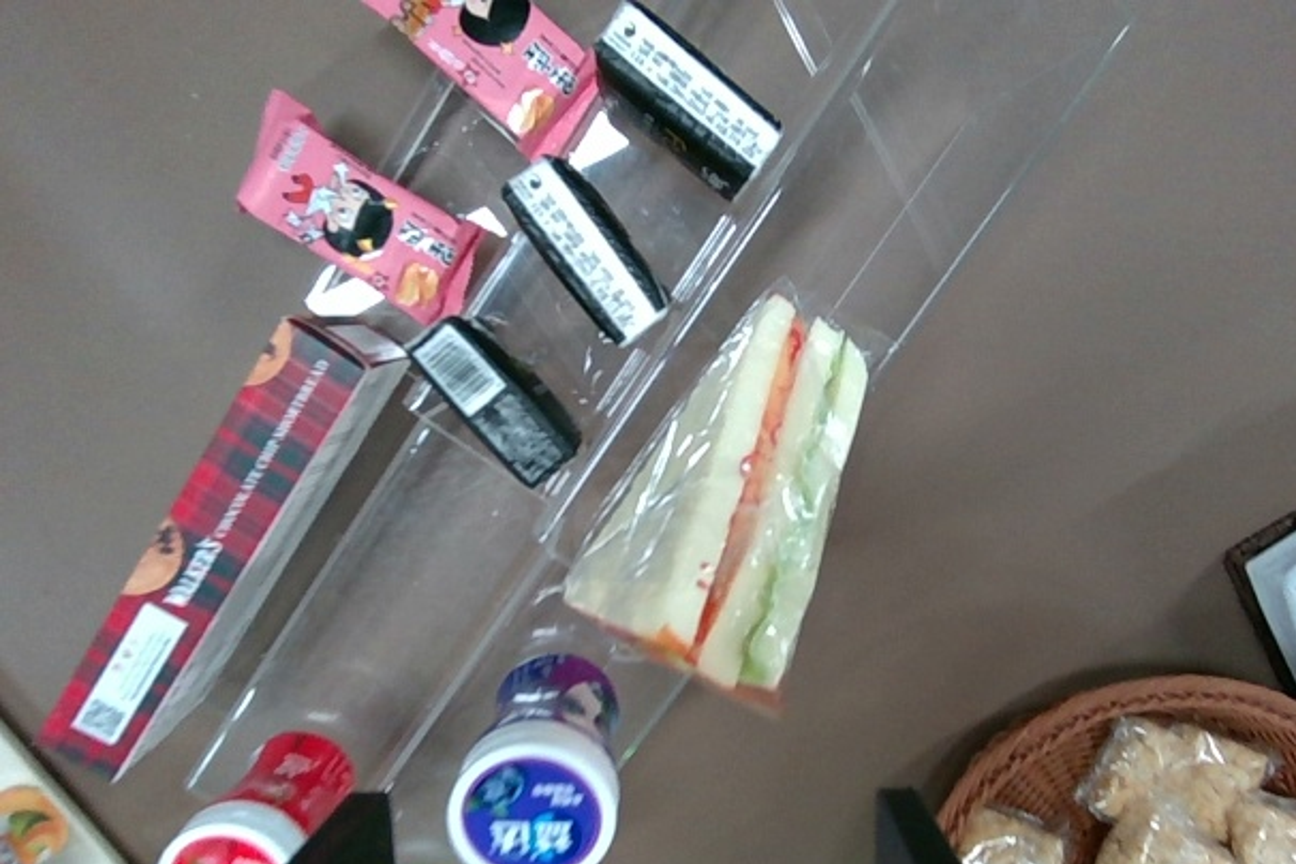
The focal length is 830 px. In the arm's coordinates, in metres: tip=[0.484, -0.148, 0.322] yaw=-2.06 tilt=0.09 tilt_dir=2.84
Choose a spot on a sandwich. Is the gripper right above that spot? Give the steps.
Sandwich: pixel (696, 567)
Spot straight below the gripper: (654, 652)
Offset right in the image ≈ 0.012 m
Offset up in the image ≈ 0.020 m
Image right, in the arm's axes = (cos(yaw), sin(yaw)) = (cos(-2.06), sin(-2.06)) = (-0.470, -0.883)
Image up, in the arm's axes = (-sin(yaw), cos(yaw)) = (0.883, -0.470)
Move = offset right × image right + offset up × image up = 0.012 × (-0.470, -0.883) + 0.020 × (0.883, -0.470) = (0.012, -0.020) m
Goal = tip + move = (0.484, -0.148) + (0.012, -0.020) = (0.496, -0.168) m
Distance to move = √(0.012² + (-0.020)²) = 0.023 m
Lined up (within 0.02 m)? 0.023 ≥ 0.02, so no
